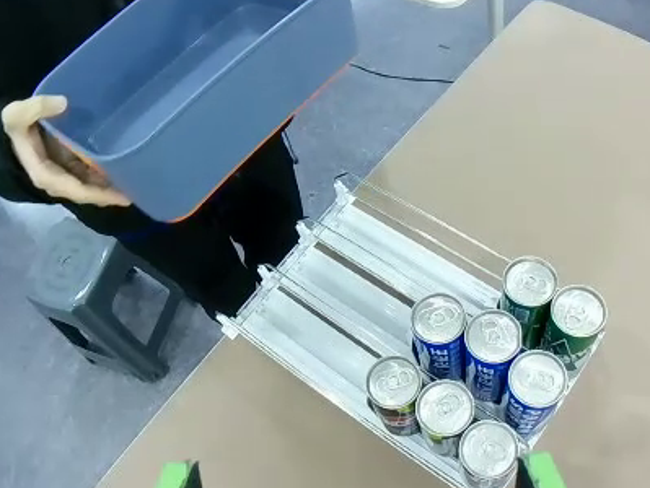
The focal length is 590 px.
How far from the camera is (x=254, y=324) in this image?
70.8cm

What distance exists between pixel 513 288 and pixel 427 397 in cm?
12.7

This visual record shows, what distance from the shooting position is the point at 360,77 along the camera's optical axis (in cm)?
223.1

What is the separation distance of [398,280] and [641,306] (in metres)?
0.29

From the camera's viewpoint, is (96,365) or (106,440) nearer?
(106,440)

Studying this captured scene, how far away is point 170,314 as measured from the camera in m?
1.74

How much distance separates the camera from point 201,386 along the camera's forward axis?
685mm

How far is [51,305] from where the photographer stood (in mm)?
1416

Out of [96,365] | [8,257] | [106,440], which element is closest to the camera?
[106,440]

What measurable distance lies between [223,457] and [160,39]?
472 mm

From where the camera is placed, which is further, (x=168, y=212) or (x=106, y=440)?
(x=106, y=440)

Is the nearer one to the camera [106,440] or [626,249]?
[626,249]

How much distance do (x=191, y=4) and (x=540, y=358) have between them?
0.51 meters

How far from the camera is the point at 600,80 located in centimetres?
79.5

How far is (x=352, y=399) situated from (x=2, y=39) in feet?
1.83

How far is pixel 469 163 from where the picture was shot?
2.512ft

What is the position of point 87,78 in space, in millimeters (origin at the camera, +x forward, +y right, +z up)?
(555, -245, 172)

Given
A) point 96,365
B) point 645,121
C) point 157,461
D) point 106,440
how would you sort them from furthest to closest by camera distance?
point 96,365 > point 106,440 > point 645,121 > point 157,461

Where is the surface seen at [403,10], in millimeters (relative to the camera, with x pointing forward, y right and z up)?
(2377, 324, 1011)

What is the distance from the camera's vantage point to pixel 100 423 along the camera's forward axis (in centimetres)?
166.8

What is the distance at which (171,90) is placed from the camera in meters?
0.60

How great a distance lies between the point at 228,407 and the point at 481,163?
45.2 centimetres

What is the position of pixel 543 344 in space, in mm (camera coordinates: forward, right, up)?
(547, 216, -98)
